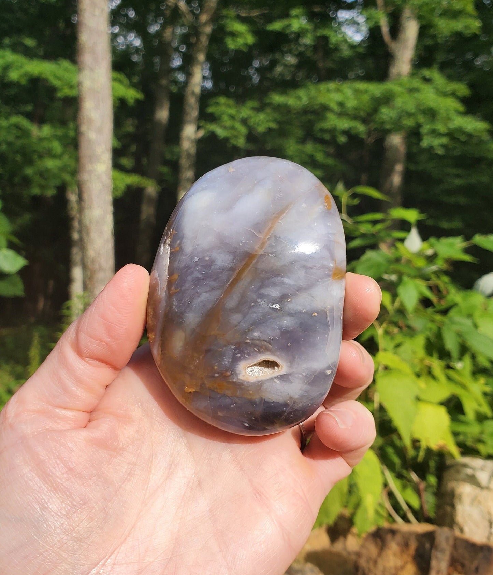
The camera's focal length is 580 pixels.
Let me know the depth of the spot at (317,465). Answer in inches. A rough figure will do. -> 9
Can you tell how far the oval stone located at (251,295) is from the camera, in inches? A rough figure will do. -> 7
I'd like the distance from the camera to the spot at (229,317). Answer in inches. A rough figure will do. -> 7
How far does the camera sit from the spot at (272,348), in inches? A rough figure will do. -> 7
